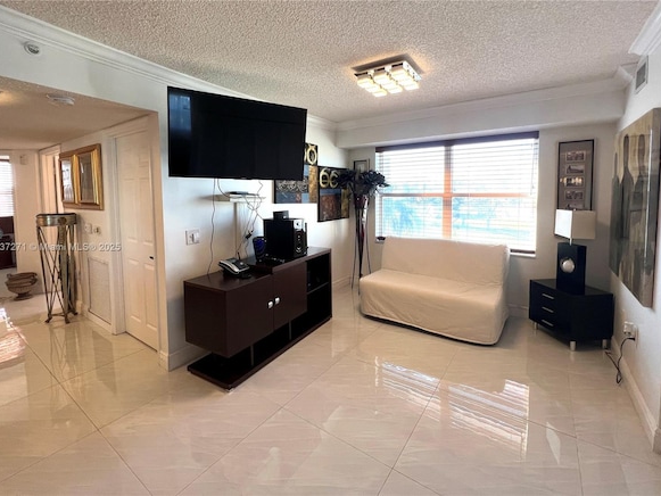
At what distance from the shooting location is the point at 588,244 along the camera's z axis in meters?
3.42

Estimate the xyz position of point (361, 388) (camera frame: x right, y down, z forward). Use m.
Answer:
(0.23, 1.05, 2.52)

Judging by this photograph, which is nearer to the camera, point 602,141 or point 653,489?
point 653,489

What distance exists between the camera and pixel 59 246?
3.97m

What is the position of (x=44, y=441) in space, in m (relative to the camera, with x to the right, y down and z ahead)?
(-1.68, 1.14, 2.04)

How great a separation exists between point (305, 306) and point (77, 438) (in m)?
1.96

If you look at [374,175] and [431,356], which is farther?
[374,175]

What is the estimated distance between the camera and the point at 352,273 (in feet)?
17.3

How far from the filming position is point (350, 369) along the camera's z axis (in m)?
2.80

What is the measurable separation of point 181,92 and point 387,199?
3130 millimetres

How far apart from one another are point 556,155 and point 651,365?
2334 mm

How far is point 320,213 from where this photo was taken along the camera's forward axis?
4544mm

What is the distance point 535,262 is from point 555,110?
1591 millimetres

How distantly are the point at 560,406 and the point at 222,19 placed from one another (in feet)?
10.5

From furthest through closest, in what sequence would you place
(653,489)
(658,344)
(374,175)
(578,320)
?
(374,175) > (578,320) > (658,344) > (653,489)

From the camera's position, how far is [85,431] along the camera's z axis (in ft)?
6.96

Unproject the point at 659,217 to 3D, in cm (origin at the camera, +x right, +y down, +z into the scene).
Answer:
(193, -18, 193)

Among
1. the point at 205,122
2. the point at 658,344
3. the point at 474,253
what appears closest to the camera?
the point at 658,344

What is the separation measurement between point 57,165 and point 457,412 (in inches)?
207

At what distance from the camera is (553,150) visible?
11.7 feet

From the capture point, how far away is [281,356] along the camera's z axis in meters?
3.05

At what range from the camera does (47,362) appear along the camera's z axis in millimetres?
3014

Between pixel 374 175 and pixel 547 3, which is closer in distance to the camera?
pixel 547 3
